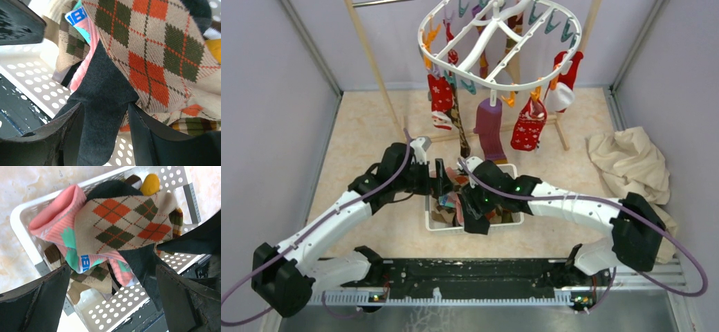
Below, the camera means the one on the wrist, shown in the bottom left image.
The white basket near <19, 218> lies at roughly 6.2 inches from the camera.
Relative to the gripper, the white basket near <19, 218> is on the left.
